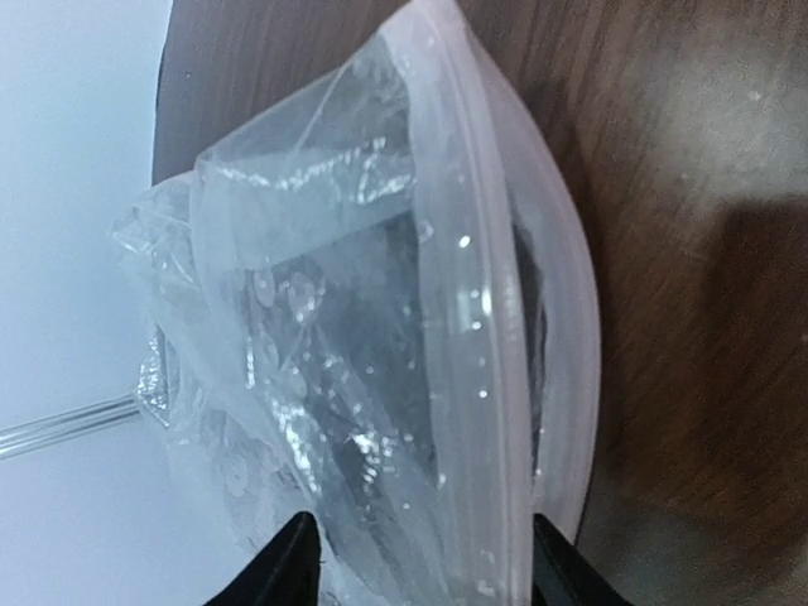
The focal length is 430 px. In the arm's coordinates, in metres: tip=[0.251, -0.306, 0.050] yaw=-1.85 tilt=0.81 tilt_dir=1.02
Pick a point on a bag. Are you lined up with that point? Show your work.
Bag: pixel (330, 379)
Where the gripper would land if lowered straight down: (514, 470)
Offset right in the image ≈ -0.073 m
Offset up in the image ≈ 0.013 m
Image right, in the arm's axes = (cos(yaw), sin(yaw)) = (cos(-1.85), sin(-1.85)) = (-0.276, -0.961)
Image up, in the arm's axes = (-sin(yaw), cos(yaw)) = (0.961, -0.276)
Move = offset right * image right + offset up * image up = -0.073 * (-0.276, -0.961) + 0.013 * (0.961, -0.276) = (0.033, 0.067) m
New position = tip + move = (0.251, -0.306) + (0.033, 0.067) = (0.284, -0.239) m
Distance to move = sqrt(0.033^2 + 0.067^2) = 0.075 m
Lined up (within 0.02 m)? 0.075 >= 0.02, so no
